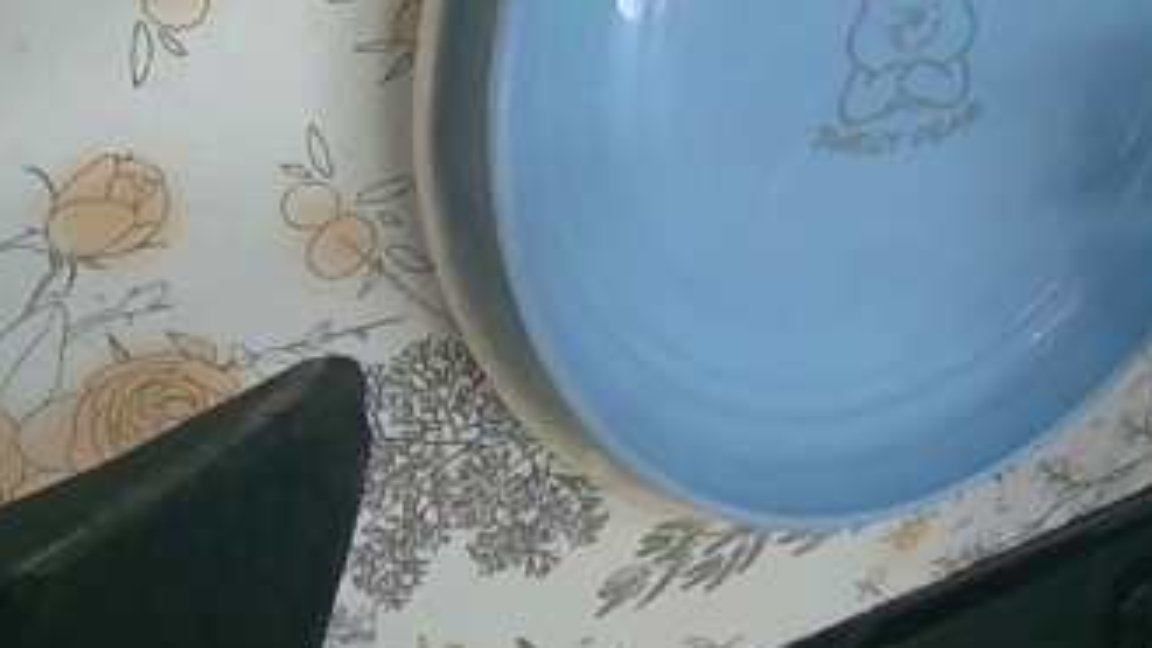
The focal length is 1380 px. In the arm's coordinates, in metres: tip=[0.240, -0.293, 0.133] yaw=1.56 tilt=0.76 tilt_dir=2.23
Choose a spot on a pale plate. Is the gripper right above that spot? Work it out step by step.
Pale plate: pixel (463, 82)
Spot straight below the gripper: (370, 107)
Error right in the picture ≈ 0.008 m
Error up in the picture ≈ 0.009 m
Picture right, in the arm's axes = (cos(yaw), sin(yaw)) = (cos(1.56), sin(1.56)) = (0.011, 1.000)
Picture up, in the arm's axes = (-sin(yaw), cos(yaw)) = (-1.000, 0.011)
Move = error right · picture right + error up · picture up = 0.008 · (0.011, 1.000) + 0.009 · (-1.000, 0.011) = (-0.009, 0.008) m
Target = tip + move = (0.240, -0.293) + (-0.009, 0.008) = (0.231, -0.285) m
Distance to move = √((-0.009)² + 0.008²) = 0.012 m
Lined up (within 0.02 m)? 0.012 < 0.02, so yes
